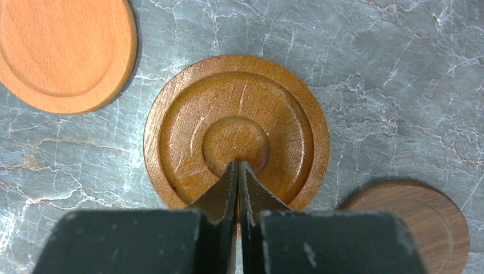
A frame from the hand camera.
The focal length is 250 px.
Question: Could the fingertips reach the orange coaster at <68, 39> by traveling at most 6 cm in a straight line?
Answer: No

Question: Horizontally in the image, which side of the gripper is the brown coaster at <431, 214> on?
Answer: Right

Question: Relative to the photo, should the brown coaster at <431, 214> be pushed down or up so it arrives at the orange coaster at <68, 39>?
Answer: Up

